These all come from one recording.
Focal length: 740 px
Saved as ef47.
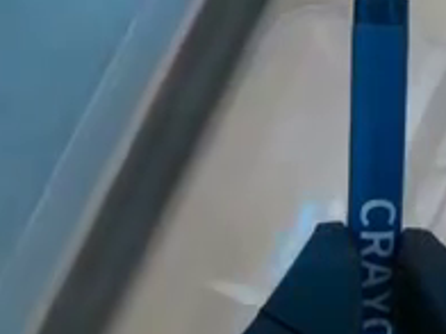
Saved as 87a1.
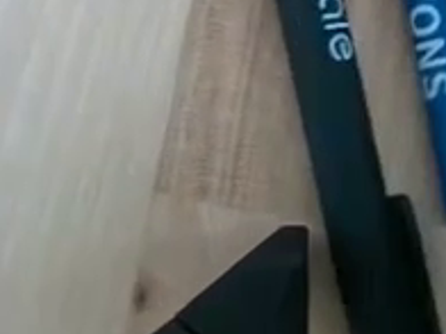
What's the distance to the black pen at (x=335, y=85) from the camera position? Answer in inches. 4.1 inches.
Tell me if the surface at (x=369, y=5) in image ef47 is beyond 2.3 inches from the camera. Yes.
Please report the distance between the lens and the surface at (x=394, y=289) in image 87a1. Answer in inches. 4.1 inches.
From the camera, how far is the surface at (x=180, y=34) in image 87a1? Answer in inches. 4.3 inches.
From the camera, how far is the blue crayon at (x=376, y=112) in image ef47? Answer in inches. 3.9 inches.
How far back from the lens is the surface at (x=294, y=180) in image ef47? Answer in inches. 13.0 inches.
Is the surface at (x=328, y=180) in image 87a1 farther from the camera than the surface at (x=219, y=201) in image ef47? No.
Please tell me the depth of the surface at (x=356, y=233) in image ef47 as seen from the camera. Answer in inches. 3.9 inches.
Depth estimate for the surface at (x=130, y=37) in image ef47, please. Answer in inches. 13.9 inches.
